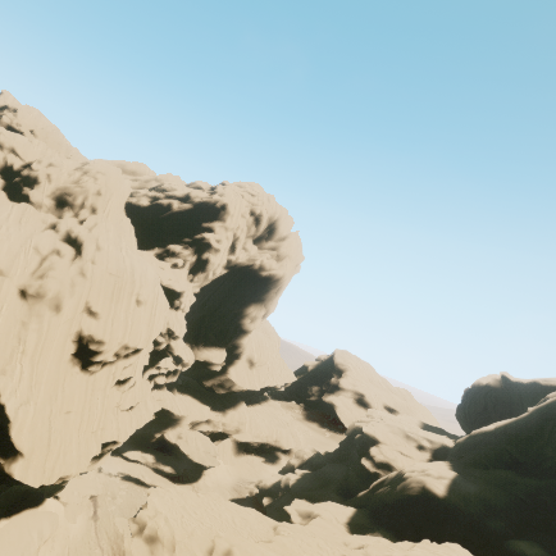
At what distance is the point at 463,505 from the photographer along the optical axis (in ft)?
134

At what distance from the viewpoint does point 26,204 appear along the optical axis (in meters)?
43.7

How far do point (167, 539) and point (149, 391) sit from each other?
1137 inches

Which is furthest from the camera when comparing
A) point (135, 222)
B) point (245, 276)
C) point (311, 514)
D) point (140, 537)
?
point (245, 276)

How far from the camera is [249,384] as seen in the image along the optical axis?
78.7m

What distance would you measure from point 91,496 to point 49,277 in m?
32.7

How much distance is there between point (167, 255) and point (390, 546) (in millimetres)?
41056

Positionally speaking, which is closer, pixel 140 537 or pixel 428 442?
pixel 140 537

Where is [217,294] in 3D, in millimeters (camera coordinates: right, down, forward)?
(-10507, 2711, 67471)

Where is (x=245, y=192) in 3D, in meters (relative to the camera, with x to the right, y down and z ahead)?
(-5.65, -13.60, 65.88)

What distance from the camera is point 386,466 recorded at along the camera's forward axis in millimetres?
53501

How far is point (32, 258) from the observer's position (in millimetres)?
37916

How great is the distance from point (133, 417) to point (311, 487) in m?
27.2

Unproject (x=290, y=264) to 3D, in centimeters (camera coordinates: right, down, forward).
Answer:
(159, -223, 7083)

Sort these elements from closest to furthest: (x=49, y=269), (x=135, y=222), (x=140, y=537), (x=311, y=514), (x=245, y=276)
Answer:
(x=140, y=537)
(x=49, y=269)
(x=311, y=514)
(x=135, y=222)
(x=245, y=276)

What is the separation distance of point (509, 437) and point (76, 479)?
54.3m

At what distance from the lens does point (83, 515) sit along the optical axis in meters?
48.1

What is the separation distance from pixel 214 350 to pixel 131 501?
27043 millimetres

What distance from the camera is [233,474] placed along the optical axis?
7019cm

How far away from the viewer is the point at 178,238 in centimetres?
5778

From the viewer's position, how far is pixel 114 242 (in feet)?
147

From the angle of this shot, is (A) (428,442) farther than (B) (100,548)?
Yes

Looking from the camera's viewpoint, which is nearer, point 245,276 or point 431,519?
point 431,519
